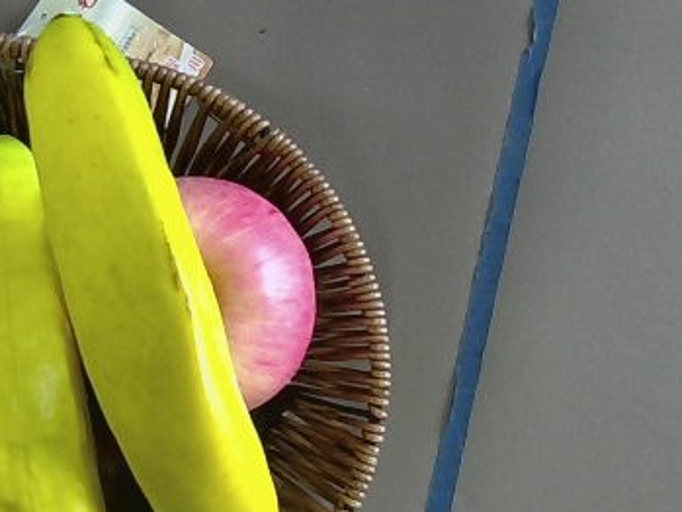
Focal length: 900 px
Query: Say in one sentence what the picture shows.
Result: The picture shows a wicker basket of yellow and pink fruit on a grey surface, with a blue strip to its right.
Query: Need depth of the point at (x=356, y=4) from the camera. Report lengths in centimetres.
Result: 36.7 cm
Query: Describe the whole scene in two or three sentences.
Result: A brown woven basket on a plain grey surface holds two bright yellow, banana-shaped fruits and a pink apple, and it is partly cut off by the left edge of the photo. A printed piece of paper or card pokes out from behind the basket at the top left. To the right, a narrow blue strip runs at a slant down the otherwise bare surface.
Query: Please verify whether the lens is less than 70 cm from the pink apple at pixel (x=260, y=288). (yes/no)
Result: yes
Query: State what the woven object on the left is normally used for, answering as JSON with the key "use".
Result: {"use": "holding or carrying things"}
